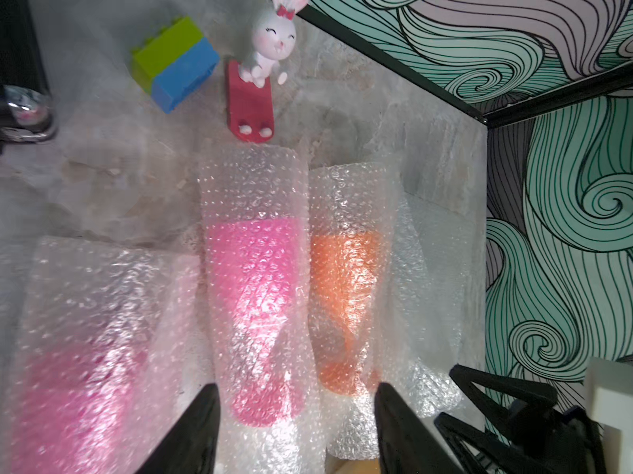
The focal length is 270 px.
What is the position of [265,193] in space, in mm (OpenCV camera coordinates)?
(-42, -33, 213)

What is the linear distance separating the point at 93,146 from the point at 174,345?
16.8 centimetres

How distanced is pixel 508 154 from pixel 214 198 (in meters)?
0.734

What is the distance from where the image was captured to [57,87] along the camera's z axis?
7.69 inches

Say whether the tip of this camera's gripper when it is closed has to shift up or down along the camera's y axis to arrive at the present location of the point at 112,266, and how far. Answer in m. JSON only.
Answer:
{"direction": "up", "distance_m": 0.035}

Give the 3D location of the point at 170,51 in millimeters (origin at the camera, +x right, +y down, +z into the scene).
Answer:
(-127, -151, 223)

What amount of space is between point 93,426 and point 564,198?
82.2cm

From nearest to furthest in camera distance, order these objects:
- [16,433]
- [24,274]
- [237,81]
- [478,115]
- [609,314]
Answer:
[16,433] < [24,274] < [237,81] < [609,314] < [478,115]

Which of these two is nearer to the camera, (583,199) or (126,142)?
(126,142)

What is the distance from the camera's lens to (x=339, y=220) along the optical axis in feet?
0.912

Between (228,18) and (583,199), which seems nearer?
(228,18)

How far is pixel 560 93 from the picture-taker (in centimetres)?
59.8

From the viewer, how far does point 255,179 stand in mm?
208

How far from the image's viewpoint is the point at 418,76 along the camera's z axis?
1.692 ft

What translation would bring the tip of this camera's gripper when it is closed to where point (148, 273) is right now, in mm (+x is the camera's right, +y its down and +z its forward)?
(-98, -30, 63)

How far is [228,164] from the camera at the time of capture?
0.206 m

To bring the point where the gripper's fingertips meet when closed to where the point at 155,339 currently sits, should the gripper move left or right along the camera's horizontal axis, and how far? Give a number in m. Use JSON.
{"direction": "left", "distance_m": 0.095}

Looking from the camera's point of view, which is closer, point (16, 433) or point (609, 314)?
point (16, 433)

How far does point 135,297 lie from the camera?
0.506 ft

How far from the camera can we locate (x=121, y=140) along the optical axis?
22.0 centimetres

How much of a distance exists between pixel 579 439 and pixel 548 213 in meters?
0.535

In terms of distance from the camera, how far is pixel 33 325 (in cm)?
14.9

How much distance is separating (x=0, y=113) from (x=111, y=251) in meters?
0.095

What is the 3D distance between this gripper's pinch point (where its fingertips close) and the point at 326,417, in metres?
0.255

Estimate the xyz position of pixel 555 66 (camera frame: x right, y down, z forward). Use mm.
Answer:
(443, -299, 532)

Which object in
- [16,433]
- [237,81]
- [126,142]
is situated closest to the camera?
[16,433]

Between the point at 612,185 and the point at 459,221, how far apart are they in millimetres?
284
